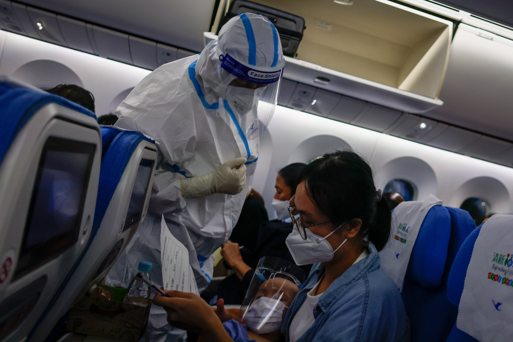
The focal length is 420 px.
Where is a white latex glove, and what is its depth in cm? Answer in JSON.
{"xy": [217, 180], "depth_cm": 129.6}
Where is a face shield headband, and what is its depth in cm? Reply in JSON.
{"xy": [249, 71], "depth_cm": 122.9}
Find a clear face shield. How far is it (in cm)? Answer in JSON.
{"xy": [251, 95], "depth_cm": 132.2}
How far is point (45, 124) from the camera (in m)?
0.576
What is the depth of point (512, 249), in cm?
100.8
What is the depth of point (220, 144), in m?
1.354
